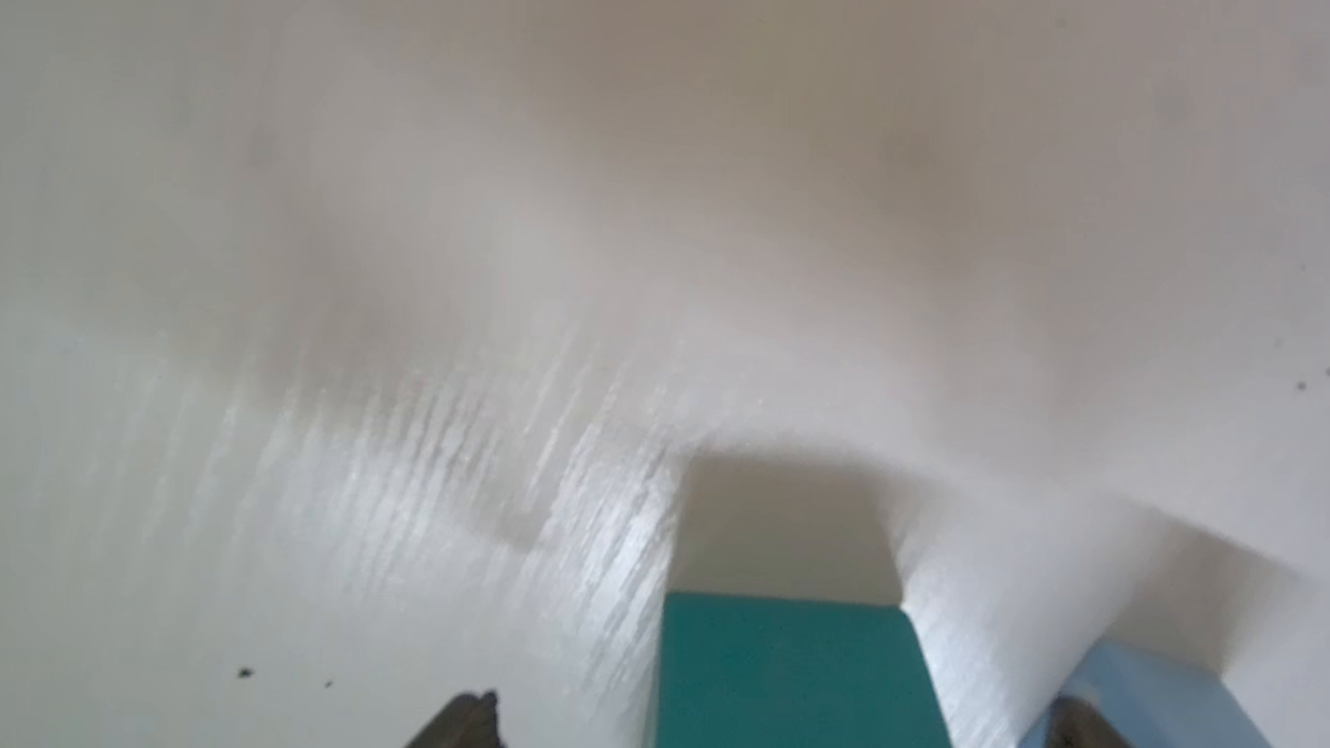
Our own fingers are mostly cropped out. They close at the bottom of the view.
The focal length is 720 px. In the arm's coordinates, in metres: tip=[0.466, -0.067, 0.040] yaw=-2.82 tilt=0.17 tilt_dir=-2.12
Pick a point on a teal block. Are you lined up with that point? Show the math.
Teal block: at (798, 738)
Going straight down, the gripper lands at: (770, 721)
Offset right in the image ≈ 0.003 m
Offset up in the image ≈ -0.003 m
Image right, in the arm's axes = (cos(yaw), sin(yaw)) = (cos(-2.82), sin(-2.82)) = (-0.949, -0.316)
Image up, in the arm's axes = (-sin(yaw), cos(yaw)) = (0.316, -0.949)
Move = offset right × image right + offset up × image up = 0.003 × (-0.949, -0.316) + (-0.003) × (0.316, -0.949) = (-0.004, 0.002) m
Goal = tip + move = (0.466, -0.067) + (-0.004, 0.002) = (0.462, -0.065) m
Distance to move = √((-0.004)² + 0.002²) = 0.004 m
Lined up (within 0.02 m)? 0.004 < 0.02, so yes
